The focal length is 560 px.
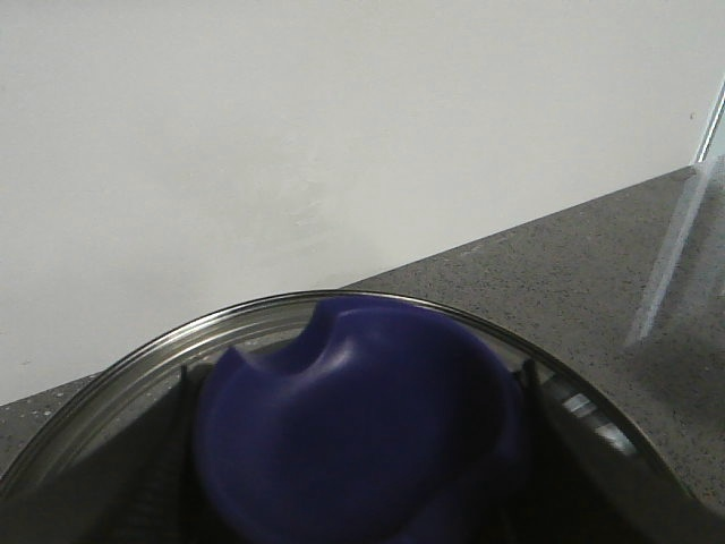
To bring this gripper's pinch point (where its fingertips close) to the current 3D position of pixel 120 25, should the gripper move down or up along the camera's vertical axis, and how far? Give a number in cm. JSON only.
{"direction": "up", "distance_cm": 14.6}

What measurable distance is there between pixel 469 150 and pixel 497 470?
1.242 ft

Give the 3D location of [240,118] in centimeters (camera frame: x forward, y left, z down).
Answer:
(34.1, 7.5, -8.0)

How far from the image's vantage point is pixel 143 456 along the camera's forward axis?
0.280ft

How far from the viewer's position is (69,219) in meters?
0.317

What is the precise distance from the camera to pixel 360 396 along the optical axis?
4.61 inches

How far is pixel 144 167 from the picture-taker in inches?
12.78

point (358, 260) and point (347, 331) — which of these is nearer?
point (347, 331)

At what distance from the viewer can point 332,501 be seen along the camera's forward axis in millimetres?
104

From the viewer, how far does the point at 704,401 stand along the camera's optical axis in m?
0.367

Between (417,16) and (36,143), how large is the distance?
23.9 cm

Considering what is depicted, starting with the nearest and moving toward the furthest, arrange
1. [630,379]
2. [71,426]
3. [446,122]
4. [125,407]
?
[125,407] < [71,426] < [630,379] < [446,122]

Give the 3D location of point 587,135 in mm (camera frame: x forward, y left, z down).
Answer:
(527, -210, -107)

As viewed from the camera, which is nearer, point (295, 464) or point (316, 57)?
point (295, 464)

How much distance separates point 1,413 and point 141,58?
0.754 ft

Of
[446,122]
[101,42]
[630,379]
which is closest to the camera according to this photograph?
[101,42]

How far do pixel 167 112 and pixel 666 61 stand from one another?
0.463 metres

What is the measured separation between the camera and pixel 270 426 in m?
0.109

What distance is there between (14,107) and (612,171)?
52.7cm

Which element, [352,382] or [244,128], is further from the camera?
[244,128]

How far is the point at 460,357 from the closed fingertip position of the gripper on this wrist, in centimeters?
2.4

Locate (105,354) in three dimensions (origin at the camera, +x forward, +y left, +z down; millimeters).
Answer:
(371, 170, 69)

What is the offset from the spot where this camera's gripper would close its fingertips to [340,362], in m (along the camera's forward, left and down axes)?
(0.004, 0.005, -0.009)

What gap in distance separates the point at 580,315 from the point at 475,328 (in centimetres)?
25.7

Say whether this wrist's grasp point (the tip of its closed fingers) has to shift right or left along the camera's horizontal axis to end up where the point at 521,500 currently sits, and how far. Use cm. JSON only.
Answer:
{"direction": "right", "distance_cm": 2.8}

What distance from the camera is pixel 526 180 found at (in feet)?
1.692

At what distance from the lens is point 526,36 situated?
16.79 inches
